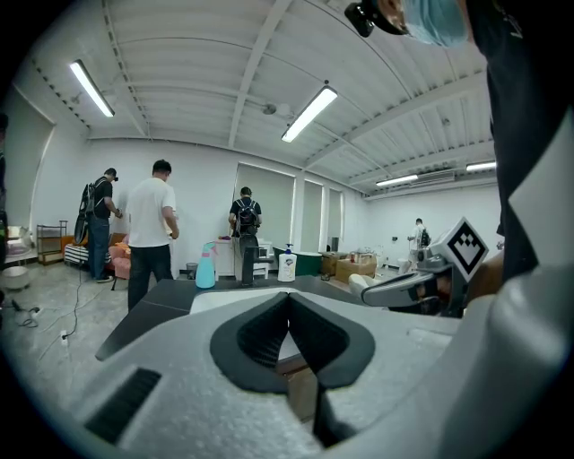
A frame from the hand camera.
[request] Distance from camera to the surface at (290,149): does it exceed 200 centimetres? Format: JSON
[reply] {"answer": true}
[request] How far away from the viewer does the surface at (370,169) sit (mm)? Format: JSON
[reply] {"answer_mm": 3345}
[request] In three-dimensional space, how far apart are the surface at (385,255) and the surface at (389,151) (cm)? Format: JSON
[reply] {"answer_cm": 348.5}
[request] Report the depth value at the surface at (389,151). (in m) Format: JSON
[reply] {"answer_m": 2.333}
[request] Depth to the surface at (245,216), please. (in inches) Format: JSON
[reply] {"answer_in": 80.2}
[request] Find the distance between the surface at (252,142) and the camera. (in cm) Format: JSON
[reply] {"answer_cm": 268.4}
